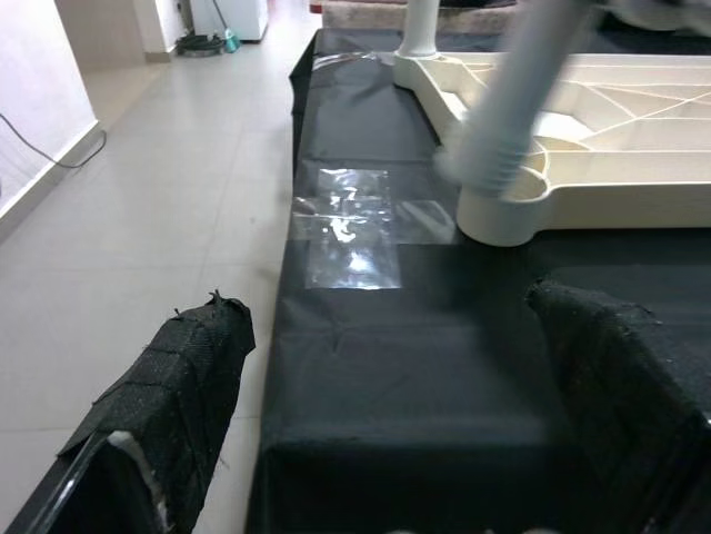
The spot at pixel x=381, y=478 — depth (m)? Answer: I'd say 0.181m.
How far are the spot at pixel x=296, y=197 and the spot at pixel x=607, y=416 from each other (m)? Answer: 0.288m
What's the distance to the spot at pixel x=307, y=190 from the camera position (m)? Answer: I'd estimate 0.345m.
